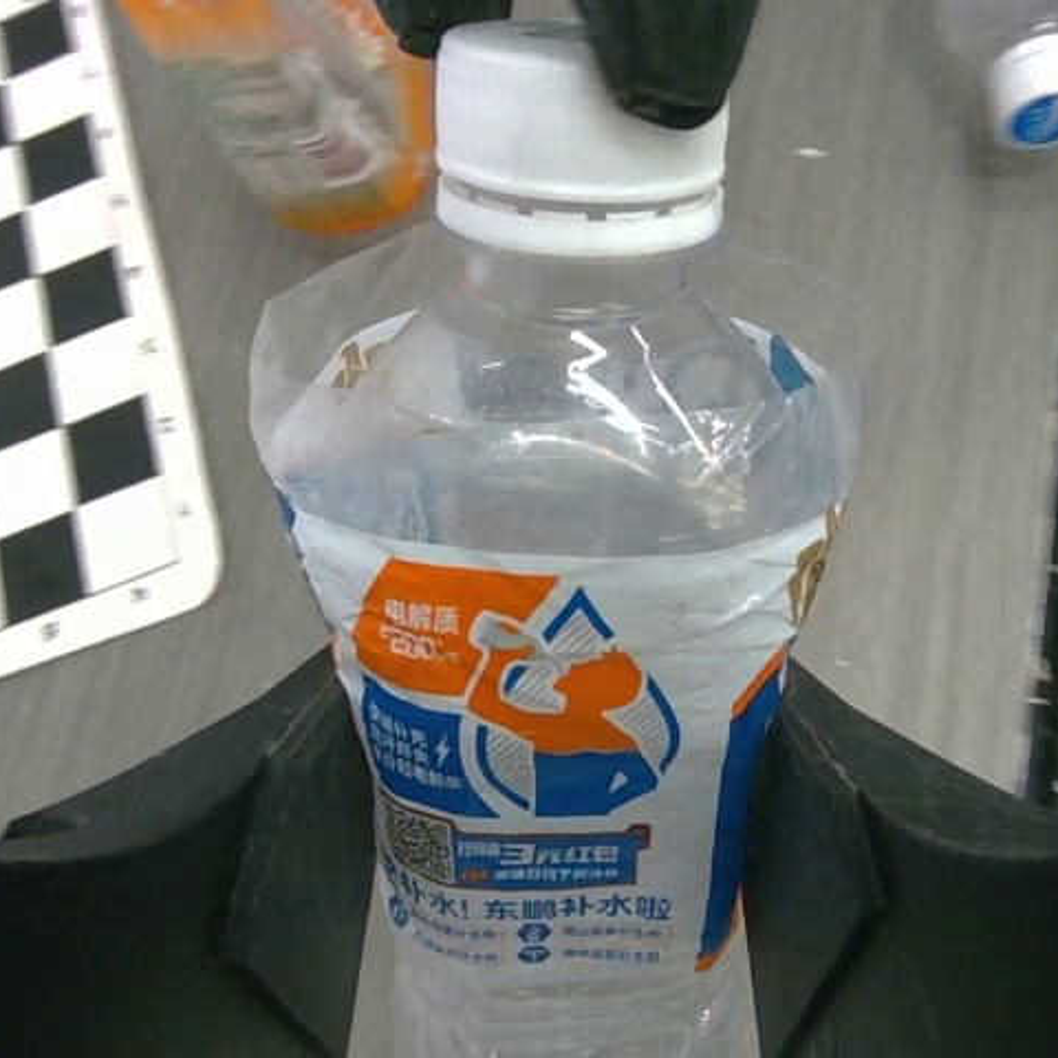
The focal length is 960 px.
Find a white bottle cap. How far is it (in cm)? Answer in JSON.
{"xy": [574, 181], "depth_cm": 9.0}
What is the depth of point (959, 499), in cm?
31.7
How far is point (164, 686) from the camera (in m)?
0.345
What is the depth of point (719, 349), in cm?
9.7
